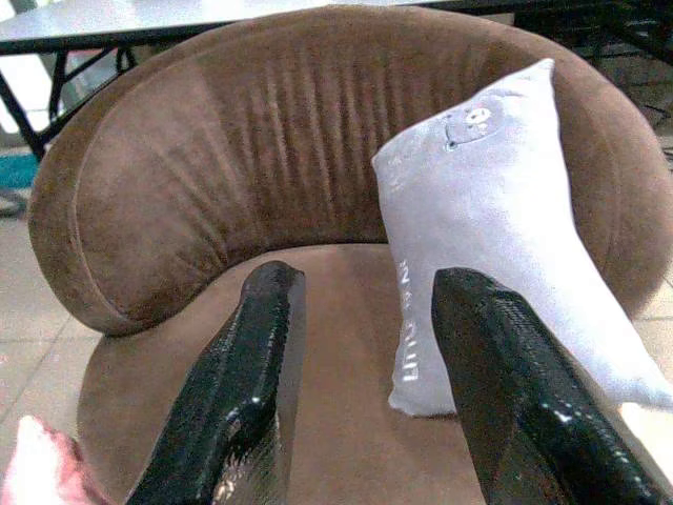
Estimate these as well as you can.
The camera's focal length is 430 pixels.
How far does the point at <335, 404> lie from the point of view of this shot?
A) 32.9 cm B) 49.8 cm

B

Tell me: the point at <183, 276> or the point at <11, 41>, which is nearer the camera?
A) the point at <11, 41> B) the point at <183, 276>

B

Could you tell me how far apart the point at <573, 157> and the point at <83, 288> really are?
A) 43.5 cm B) 65.8 cm

B

How far from the camera would you say the point at <89, 181> is?
A) 325.3 cm B) 181.6 cm C) 56.6 cm D) 101.4 cm

C

